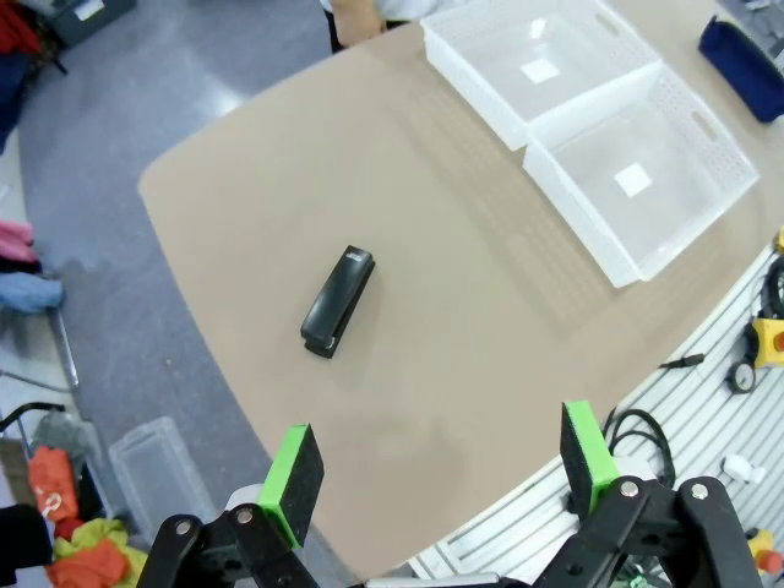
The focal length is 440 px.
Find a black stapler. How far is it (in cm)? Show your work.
Position in the image: (325, 324)
Endpoints: (320, 292), (353, 308)
Size in pixels = sqrt((353 - 320)^2 + (308 - 292)^2) = 37 px
Actual size ≈ 3.8 cm
Depth = focal length * actual size / size in pixels = 440 * 3.8 / 37 = 45.2 cm
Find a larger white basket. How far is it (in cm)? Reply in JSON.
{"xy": [638, 164], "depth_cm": 52.8}
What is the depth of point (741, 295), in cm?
62.1
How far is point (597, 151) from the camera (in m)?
0.532
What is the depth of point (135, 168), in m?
1.596
